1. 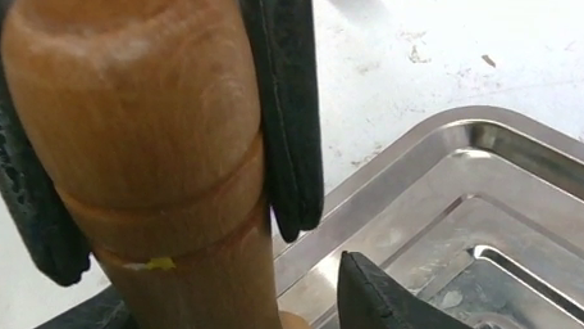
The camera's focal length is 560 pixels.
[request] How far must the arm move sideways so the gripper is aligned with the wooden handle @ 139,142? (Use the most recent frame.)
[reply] 11mm to the left
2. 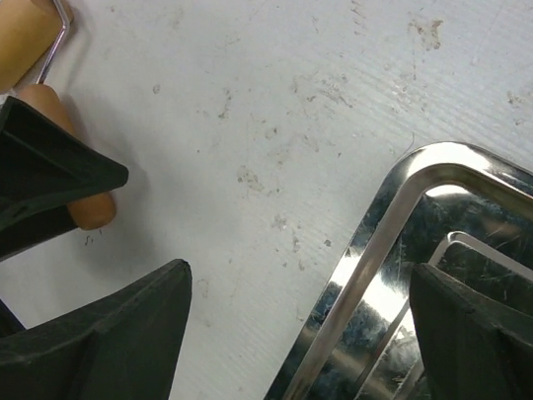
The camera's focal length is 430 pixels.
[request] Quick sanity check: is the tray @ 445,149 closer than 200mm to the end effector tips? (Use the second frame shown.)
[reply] Yes
